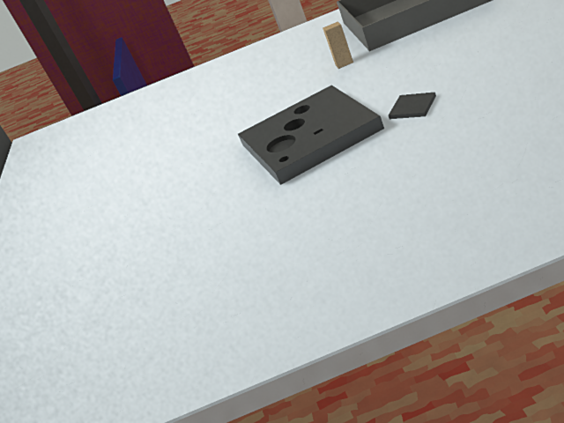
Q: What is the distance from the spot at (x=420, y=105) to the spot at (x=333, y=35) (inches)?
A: 9.3
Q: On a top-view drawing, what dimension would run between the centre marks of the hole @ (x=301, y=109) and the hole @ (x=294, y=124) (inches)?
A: 1.6
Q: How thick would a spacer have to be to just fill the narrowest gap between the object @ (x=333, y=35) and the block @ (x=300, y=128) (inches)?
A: 3.6
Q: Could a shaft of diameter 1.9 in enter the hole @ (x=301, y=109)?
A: nope
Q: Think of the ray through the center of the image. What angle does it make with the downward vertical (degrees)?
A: 58
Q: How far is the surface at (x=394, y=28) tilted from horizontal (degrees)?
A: 90
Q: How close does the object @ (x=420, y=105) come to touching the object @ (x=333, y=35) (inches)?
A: 7.0
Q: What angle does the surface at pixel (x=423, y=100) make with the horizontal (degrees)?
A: 0
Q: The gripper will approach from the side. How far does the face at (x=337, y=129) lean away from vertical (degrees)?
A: 90
